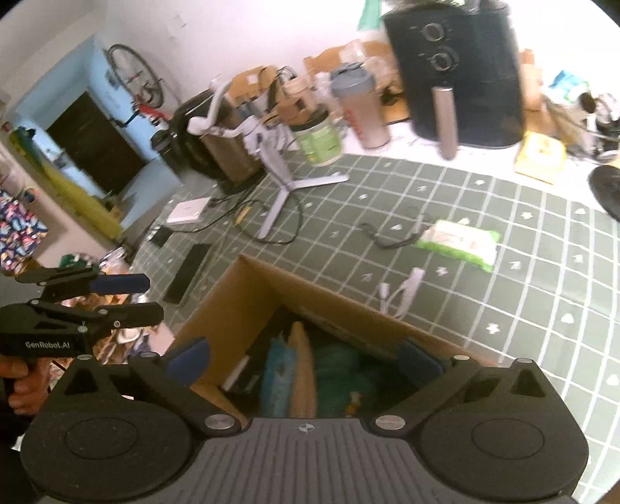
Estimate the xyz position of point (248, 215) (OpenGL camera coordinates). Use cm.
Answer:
(-12.9, 12.3, -63.7)

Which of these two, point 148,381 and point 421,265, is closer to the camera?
point 148,381

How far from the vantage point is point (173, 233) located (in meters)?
0.757

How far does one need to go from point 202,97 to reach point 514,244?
2.254ft

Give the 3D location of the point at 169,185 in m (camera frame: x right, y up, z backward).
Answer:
(-1.659, 1.028, -3.140)

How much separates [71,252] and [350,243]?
6.598 ft

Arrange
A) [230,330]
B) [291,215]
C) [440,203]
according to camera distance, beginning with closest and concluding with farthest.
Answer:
[230,330], [440,203], [291,215]

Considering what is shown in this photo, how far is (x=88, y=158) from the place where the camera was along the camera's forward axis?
135.35 inches

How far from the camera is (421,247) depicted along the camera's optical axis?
403 millimetres

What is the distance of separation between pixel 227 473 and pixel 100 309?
184 mm

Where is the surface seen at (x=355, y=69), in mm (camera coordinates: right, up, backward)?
(89, 365, -432)

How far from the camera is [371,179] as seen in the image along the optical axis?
0.537 meters

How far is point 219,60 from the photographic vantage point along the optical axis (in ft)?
3.992

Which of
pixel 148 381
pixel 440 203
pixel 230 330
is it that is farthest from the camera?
pixel 440 203

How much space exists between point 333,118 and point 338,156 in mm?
128

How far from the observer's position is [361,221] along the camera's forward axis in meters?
0.482

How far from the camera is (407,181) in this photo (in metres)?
0.494

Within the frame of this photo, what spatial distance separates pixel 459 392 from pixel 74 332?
0.201 m

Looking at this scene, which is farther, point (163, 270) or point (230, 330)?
point (163, 270)

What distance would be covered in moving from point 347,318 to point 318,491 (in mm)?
197

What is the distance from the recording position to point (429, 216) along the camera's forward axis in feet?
1.407

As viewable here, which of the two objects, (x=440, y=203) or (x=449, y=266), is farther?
(x=440, y=203)

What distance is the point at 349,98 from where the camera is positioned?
0.480 m
